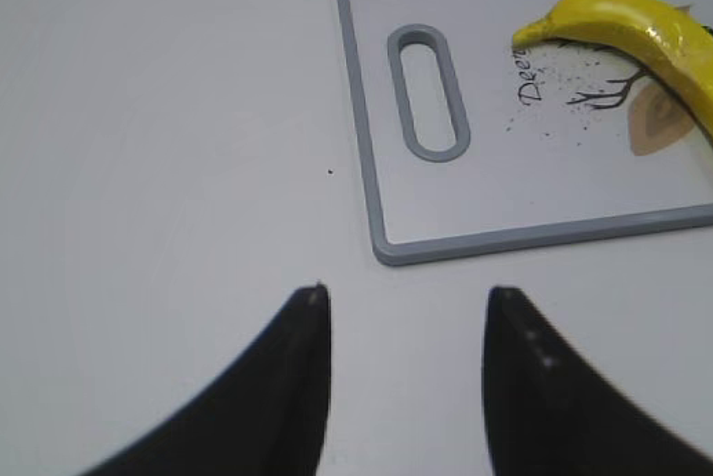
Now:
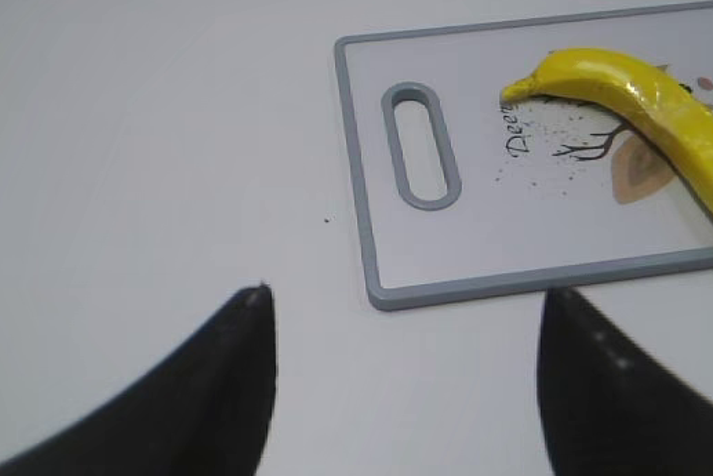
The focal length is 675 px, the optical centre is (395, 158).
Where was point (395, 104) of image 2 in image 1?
[401, 47]
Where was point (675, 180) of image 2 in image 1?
[694, 130]
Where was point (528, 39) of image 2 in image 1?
out of view
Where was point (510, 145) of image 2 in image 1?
[523, 92]
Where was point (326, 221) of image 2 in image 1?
[329, 172]
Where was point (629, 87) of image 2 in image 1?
[650, 31]
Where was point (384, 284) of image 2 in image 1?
[390, 239]
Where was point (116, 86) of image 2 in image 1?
[108, 26]
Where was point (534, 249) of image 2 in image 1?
[546, 202]
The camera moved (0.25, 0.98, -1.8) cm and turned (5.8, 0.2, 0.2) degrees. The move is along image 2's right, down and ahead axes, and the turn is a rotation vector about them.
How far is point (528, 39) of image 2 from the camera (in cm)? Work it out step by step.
Match in image 1: out of view, so can't triangulate
Depth ≈ 50.7 cm
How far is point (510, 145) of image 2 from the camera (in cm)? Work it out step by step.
Match in image 1: (523, 92)
Lens distortion: small
Without the rotation = (523, 92) rotated by (-5.8, -0.2, -0.2) degrees = (520, 160)
Parallax in y = 160 - 145 = 15 px
Pixels from centre = 160 - 158 = 2 px
Depth = (focal length · move down - pixels from centre · move ahead) / parallax = (675 · 0.98 - 2 · (-1.8)) / 15 = (661.5 - (-3.6)) / 15 = 665.1 / 15 = 44.3 cm
